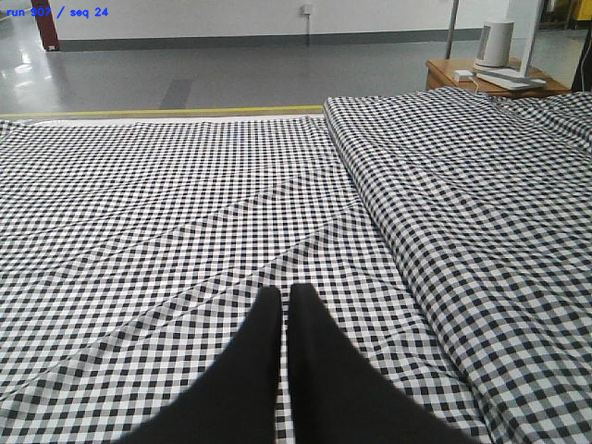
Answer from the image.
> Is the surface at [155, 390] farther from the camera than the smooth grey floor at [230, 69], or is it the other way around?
Comparing how far the surface at [155, 390] and the smooth grey floor at [230, 69] are from the camera, the farther is the smooth grey floor at [230, 69].
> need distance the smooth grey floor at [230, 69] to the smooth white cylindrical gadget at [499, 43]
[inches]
The smooth grey floor at [230, 69] and the smooth white cylindrical gadget at [499, 43] sit about 98.2 inches from each other.
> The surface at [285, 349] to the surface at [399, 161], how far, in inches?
The distance from the surface at [285, 349] to the surface at [399, 161] is 36.9 inches.
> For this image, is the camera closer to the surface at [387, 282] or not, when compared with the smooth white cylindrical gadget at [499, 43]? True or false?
true
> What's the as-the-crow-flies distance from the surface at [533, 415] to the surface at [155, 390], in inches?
The segment joining the surface at [533, 415] and the surface at [155, 390] has a length of 17.6 inches.
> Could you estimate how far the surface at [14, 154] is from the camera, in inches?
The depth of the surface at [14, 154] is 49.5 inches.
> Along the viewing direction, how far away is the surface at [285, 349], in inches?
The range from the camera to the surface at [285, 349] is 4.0 inches.
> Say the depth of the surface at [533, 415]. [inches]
The distance from the camera to the surface at [533, 415] comes out to 19.1 inches.
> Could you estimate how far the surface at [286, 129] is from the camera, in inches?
The distance between the lens and the surface at [286, 129] is 55.0 inches.
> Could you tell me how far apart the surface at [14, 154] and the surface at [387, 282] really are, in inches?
Taking depth into account, the surface at [14, 154] and the surface at [387, 282] are 42.1 inches apart.
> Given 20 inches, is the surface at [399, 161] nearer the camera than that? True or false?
false
